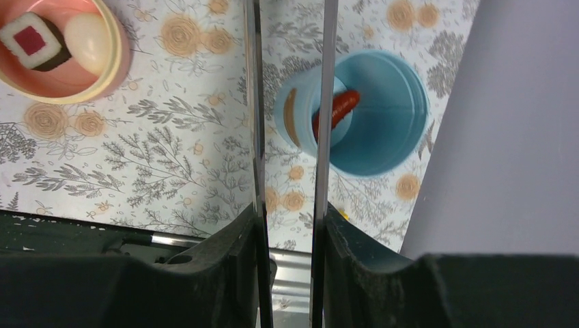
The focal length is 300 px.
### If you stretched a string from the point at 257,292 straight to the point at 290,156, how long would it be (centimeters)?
29

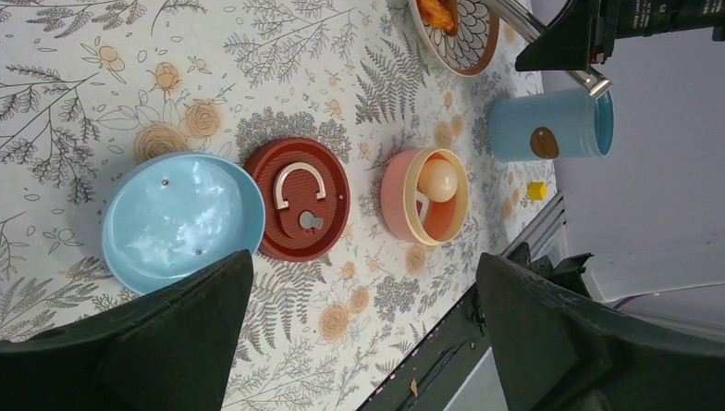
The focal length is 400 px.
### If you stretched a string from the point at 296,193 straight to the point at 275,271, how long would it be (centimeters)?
8

